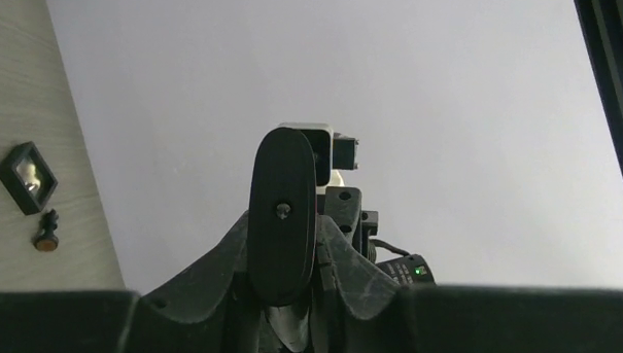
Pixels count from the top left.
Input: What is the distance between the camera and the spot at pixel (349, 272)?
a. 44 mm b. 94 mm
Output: b
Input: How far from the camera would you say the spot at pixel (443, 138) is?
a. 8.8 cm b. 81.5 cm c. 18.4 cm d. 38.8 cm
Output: b
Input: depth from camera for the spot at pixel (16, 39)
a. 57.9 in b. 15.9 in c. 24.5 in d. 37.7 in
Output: c
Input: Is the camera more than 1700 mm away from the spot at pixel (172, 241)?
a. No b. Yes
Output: a
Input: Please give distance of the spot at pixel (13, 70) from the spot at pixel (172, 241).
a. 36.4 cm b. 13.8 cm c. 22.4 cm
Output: a
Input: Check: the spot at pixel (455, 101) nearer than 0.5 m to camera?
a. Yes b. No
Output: b
